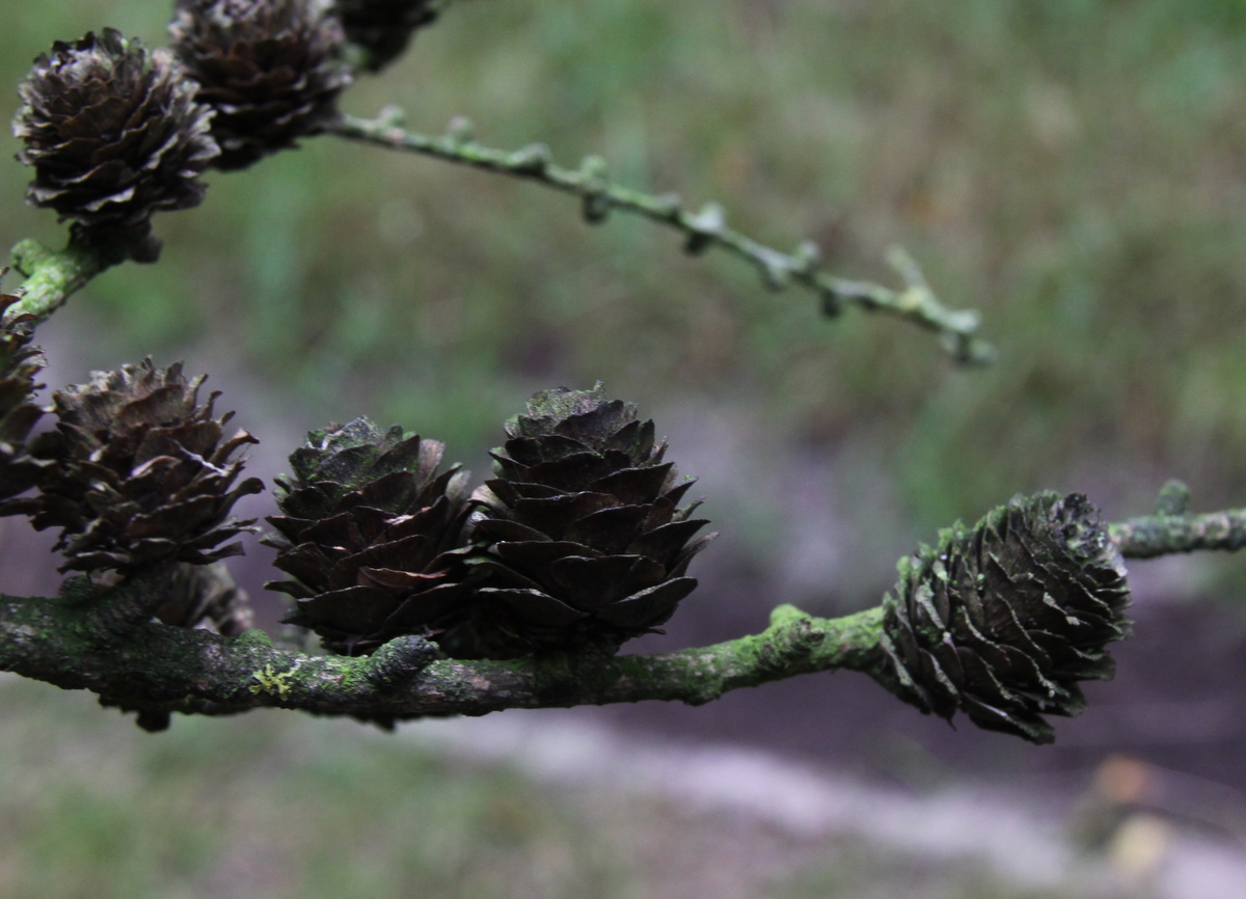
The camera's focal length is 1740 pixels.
sensor-to-pine cone at pixel [581, 525] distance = 7.4 inches
viewer distance to the point at [59, 159] = 8.6 inches
the point at [702, 673] depth estimate = 7.8 inches
the point at [345, 691] depth from viewpoint = 7.5 inches
